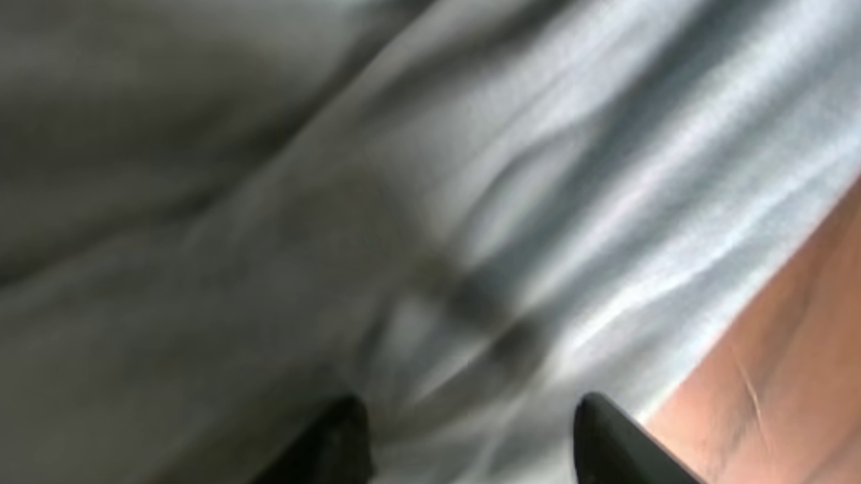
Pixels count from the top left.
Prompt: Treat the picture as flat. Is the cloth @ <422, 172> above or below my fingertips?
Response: Above.

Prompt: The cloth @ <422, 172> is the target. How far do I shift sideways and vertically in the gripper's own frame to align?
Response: 0.3 inches left; 1.5 inches up.

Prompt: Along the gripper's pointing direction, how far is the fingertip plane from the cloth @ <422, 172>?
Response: 0.8 inches.

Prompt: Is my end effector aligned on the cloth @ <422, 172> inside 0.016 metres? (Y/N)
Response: N.

